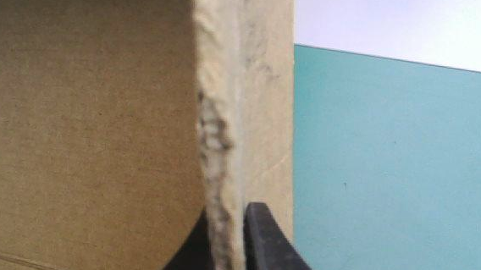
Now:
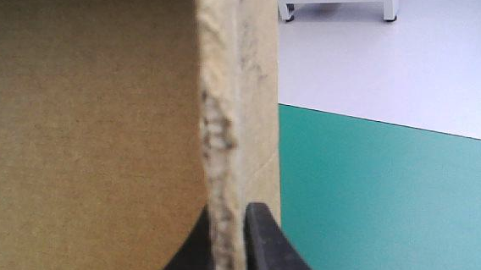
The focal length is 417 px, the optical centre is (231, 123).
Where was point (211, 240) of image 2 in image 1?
on the gripper
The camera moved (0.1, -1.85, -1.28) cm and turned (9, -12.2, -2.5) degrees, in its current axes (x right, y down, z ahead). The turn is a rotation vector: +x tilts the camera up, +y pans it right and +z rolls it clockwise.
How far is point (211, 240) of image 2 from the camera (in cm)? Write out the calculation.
Same point in image 1: it moves with the camera, so can't triangulate
Estimated depth ≈ 9.5 cm
